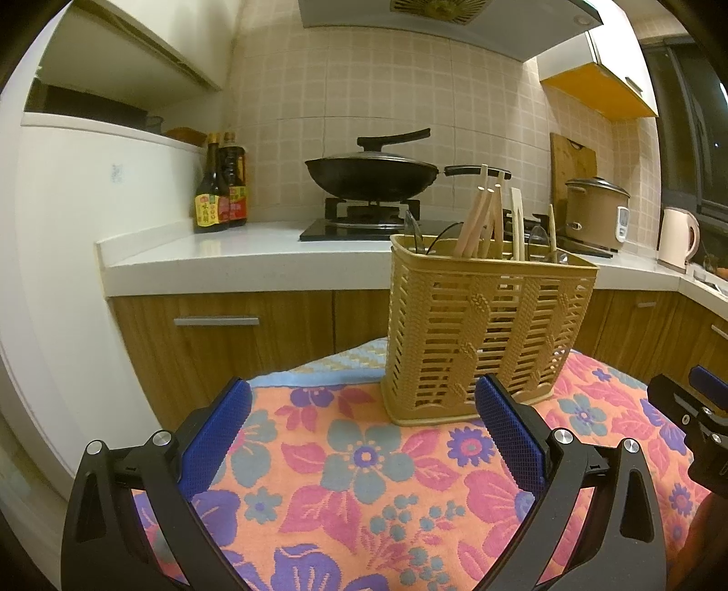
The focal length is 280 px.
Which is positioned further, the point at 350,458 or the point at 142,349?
the point at 142,349

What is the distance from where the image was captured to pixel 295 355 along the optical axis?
406mm

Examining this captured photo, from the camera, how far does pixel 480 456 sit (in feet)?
0.599

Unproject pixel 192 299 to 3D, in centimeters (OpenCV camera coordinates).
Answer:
(-24.9, -0.4, 35.2)

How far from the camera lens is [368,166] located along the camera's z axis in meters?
0.493

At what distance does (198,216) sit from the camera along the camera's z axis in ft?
1.989

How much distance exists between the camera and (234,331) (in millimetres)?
380

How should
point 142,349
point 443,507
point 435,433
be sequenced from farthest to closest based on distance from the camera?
1. point 142,349
2. point 435,433
3. point 443,507

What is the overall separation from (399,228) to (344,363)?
35.2cm

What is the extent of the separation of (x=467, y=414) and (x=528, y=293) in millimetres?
119

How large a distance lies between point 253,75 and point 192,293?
0.852 m

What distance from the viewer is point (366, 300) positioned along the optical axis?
1.271 ft

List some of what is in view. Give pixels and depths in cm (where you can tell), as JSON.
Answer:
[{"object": "white stone countertop", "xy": [255, 246]}, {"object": "black lidded wok", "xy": [371, 175], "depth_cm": 51.3}, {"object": "rectangular utensil caddy", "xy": [487, 337], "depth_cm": 19.1}]

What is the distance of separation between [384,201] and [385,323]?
1.049ft

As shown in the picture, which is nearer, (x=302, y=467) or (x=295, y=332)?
(x=302, y=467)

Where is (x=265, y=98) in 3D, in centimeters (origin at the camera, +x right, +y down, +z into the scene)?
(-33.3, -69.0, 71.8)

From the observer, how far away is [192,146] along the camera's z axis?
22.57 inches

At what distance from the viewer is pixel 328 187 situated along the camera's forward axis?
1.904 feet
